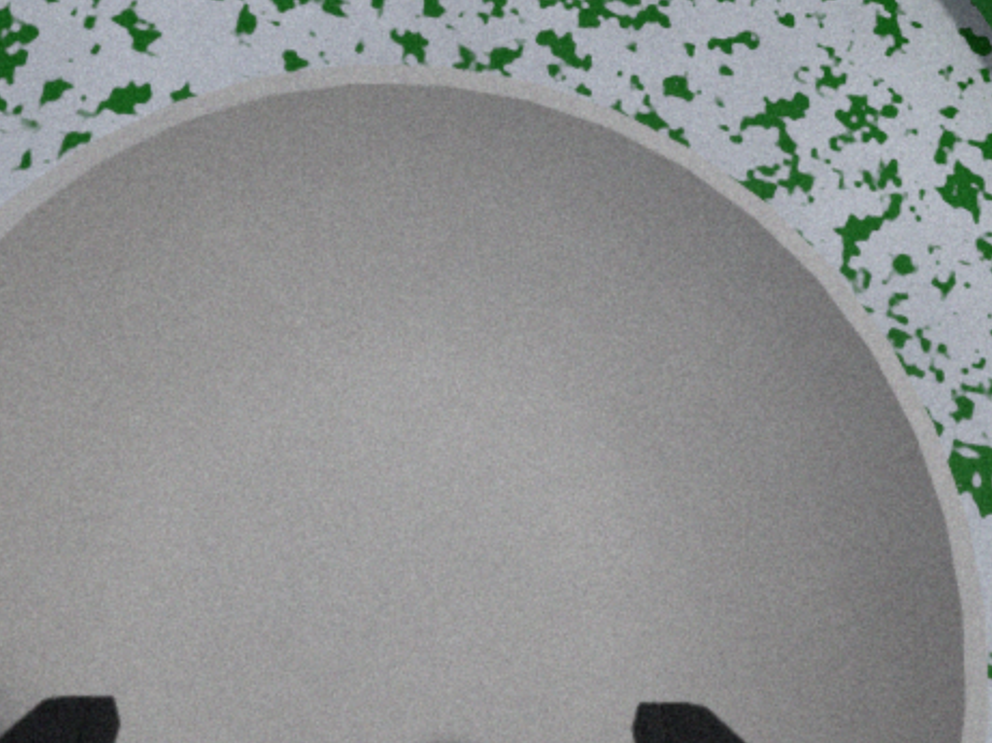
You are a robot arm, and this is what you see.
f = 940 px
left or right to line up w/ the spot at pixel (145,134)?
left
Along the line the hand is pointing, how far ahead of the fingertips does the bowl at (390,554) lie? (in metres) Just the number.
0.044
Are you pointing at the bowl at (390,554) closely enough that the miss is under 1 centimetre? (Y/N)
N.
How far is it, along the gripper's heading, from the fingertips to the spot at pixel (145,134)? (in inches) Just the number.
2.4
